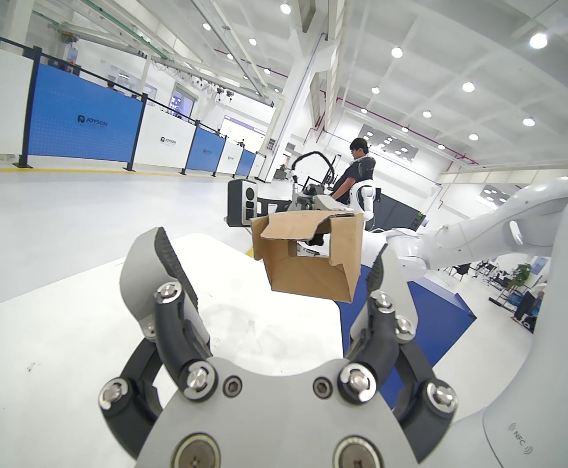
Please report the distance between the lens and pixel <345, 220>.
0.16 m.
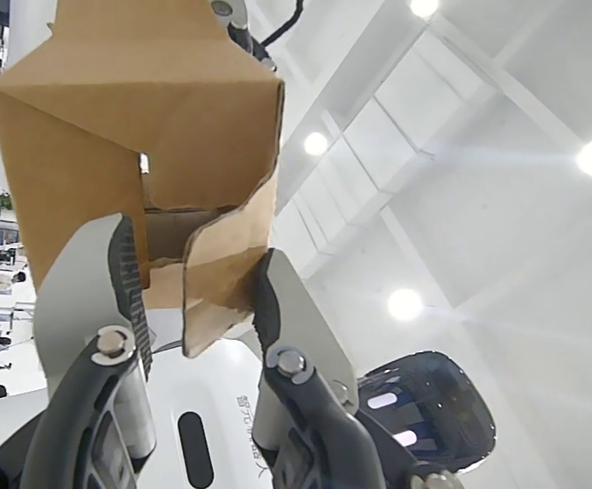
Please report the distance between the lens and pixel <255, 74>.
0.12 m.
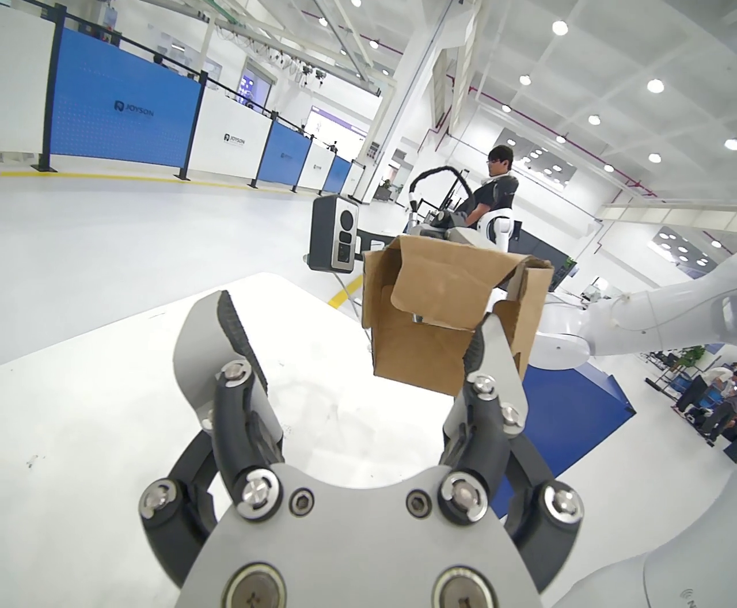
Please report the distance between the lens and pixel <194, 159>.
3.17 m.
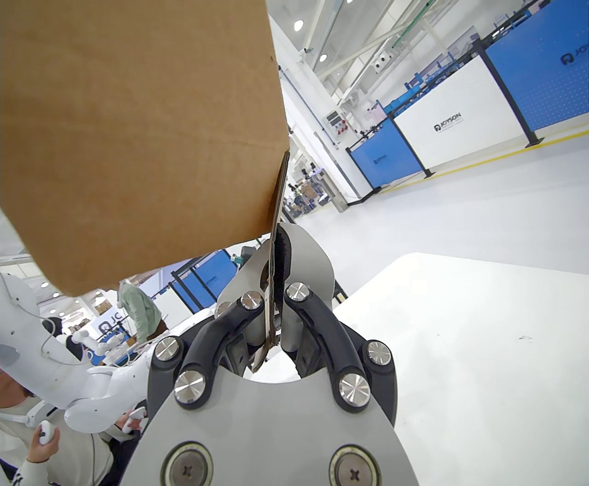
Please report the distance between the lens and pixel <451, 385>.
0.27 m.
